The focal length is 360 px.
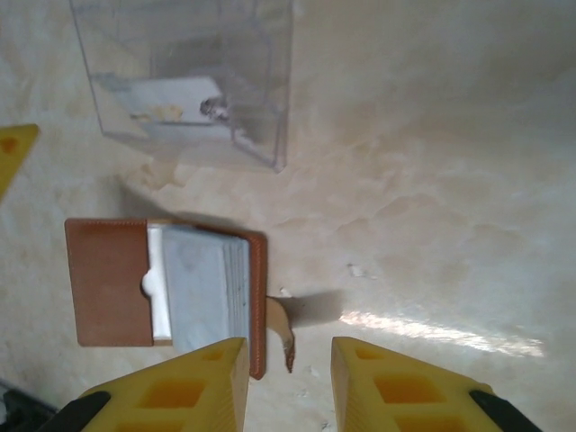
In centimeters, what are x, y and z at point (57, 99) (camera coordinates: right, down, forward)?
(-20.3, -10.6, 30.8)

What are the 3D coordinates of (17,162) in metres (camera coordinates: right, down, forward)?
(-0.090, -0.019, 0.116)

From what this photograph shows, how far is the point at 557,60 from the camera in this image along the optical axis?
140 millimetres

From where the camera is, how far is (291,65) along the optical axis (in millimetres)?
196

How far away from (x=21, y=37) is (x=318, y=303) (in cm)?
35.3

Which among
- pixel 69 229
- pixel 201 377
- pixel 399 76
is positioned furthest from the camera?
pixel 69 229

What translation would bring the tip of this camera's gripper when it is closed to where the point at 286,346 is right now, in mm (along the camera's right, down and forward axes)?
(-2, 48, 139)

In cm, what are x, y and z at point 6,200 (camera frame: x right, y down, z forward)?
(-31.4, -2.2, 39.1)

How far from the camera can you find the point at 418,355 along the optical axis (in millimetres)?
192

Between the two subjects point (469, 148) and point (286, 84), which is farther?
point (286, 84)

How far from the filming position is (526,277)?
0.522 ft

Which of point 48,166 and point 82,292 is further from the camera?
point 48,166

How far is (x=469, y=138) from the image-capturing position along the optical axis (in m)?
0.160

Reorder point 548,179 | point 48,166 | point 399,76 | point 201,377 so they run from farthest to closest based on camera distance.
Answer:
point 48,166 > point 399,76 > point 548,179 > point 201,377

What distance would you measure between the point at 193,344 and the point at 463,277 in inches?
7.47

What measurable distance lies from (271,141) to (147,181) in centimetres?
11.7

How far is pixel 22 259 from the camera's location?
0.400 metres

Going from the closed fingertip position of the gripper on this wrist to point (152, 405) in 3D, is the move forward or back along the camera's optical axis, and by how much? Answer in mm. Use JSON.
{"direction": "back", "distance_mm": 27}

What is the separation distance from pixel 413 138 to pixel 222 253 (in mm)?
133

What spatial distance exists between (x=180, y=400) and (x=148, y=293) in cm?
22.0

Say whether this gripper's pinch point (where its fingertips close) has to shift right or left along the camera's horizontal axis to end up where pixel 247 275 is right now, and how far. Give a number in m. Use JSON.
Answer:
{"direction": "left", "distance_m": 0.028}

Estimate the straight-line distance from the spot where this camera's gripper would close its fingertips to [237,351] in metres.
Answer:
0.019

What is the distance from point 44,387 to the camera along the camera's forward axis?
43.8cm

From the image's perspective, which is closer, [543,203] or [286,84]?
[543,203]

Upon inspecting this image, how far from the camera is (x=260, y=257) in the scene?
8.94 inches

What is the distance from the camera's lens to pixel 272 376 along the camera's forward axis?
24.7 cm

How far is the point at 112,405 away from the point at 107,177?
0.895ft
